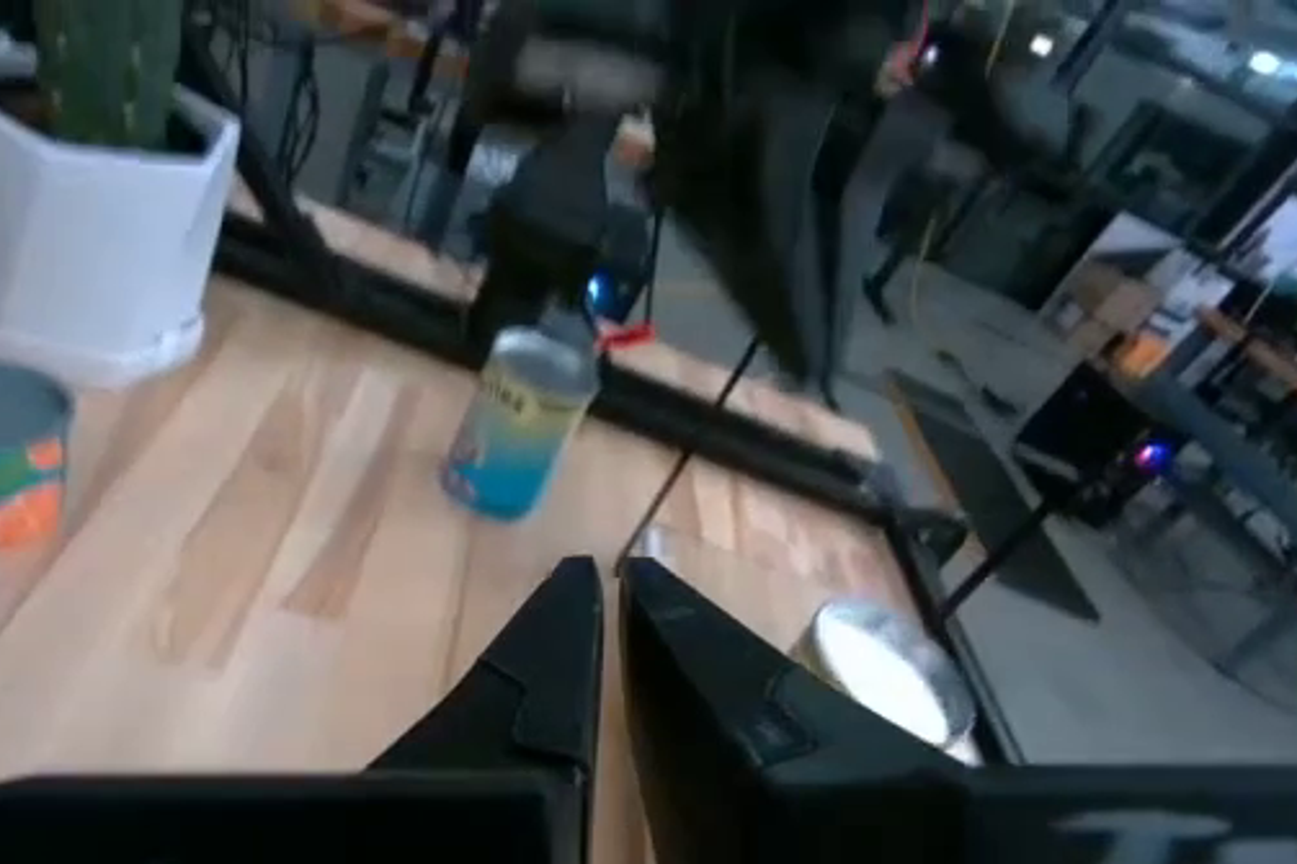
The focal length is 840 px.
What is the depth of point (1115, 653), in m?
2.491
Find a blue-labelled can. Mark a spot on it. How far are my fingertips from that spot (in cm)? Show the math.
Where the fingertips would meet: at (632, 606), depth ≈ 10.9 cm
Blue-labelled can: at (537, 388), depth ≈ 47.1 cm
Ahead = object depth - fingertip depth = 47.1 - 10.9 = 36.2 cm
Right of the fingertips ≈ -1.8 cm
Down from the fingertips ≈ -6.1 cm
Total distance = √(ahead² + right² + down²) = √(36.2² + (-1.8)² + (-6.1)²) = 36.8 cm
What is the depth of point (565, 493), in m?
0.573
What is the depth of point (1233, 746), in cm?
231.7
